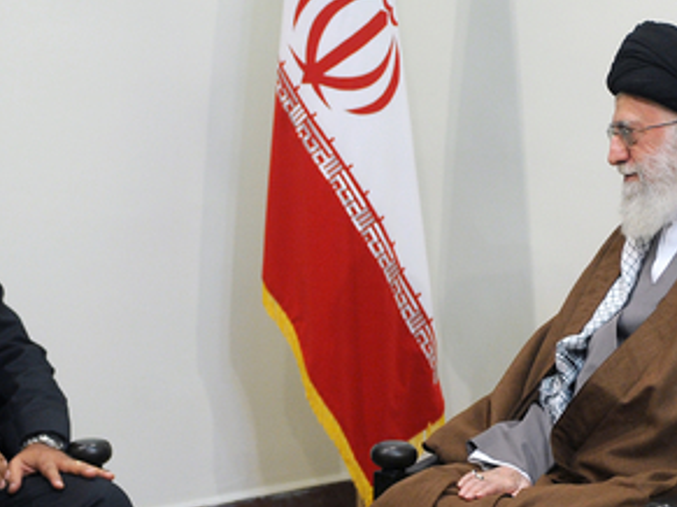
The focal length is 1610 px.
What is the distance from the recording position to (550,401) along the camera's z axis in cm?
333

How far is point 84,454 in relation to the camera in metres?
3.31

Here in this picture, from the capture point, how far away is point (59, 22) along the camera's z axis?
4261 millimetres

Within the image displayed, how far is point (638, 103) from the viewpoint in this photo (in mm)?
3217

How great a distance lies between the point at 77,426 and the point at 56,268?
44 cm

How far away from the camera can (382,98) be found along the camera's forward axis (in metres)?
4.27

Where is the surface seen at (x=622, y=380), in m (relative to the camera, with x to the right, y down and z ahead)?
(0.54, 0.24, 3.12)

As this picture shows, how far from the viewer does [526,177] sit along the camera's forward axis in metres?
4.47

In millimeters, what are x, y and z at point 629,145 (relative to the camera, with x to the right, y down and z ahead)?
(576, -215, 3231)

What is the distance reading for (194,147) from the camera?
4.55 meters

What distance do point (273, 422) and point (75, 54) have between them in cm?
125

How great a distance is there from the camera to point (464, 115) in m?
4.65

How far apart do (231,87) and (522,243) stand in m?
0.94

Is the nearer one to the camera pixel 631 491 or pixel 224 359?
pixel 631 491

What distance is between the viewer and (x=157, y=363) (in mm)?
4520

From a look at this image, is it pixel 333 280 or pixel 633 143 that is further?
pixel 333 280

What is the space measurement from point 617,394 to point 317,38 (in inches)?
59.4

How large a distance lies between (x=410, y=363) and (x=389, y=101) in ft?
2.30

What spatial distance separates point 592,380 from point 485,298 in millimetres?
1490

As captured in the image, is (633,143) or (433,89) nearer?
(633,143)

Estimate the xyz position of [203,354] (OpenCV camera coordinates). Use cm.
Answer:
(-39, 29, 462)
